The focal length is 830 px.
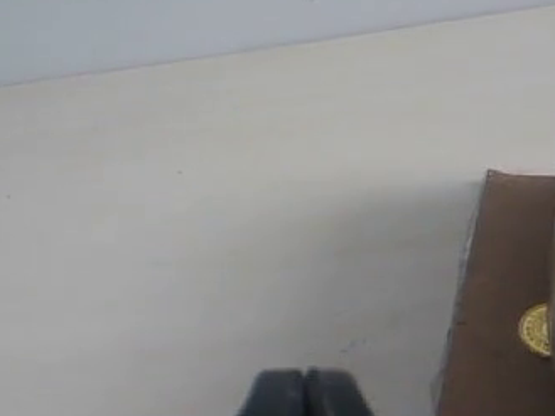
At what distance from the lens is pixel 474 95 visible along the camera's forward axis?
22.08 inches

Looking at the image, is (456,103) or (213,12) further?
(213,12)

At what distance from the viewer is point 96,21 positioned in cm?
68.2

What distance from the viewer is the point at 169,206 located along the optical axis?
0.515m

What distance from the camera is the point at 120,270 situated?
0.469 meters

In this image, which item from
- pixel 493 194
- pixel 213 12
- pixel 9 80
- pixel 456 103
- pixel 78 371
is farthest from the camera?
pixel 9 80

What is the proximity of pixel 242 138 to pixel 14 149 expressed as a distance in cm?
17.4

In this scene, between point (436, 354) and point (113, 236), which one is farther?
point (113, 236)

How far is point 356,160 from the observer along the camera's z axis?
52.0 centimetres

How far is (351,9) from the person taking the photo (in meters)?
0.670

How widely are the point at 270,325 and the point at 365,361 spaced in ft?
0.179

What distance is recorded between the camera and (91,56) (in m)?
0.702

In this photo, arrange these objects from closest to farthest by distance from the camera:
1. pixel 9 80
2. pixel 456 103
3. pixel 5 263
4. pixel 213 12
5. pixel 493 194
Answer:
pixel 493 194
pixel 5 263
pixel 456 103
pixel 213 12
pixel 9 80

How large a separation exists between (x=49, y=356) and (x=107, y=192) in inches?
5.79

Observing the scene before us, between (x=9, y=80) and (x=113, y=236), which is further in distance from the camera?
(x=9, y=80)

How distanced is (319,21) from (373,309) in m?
0.339

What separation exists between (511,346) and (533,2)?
1.276ft

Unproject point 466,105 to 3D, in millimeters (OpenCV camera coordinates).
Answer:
(127, -69, 553)

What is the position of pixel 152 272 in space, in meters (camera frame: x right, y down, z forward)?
(-0.069, 0.036, 0.462)

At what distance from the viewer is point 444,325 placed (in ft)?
1.267

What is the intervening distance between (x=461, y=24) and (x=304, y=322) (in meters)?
0.350

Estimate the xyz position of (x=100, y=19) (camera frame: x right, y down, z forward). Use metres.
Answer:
(-0.143, -0.153, 0.681)

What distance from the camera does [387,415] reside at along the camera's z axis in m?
0.350
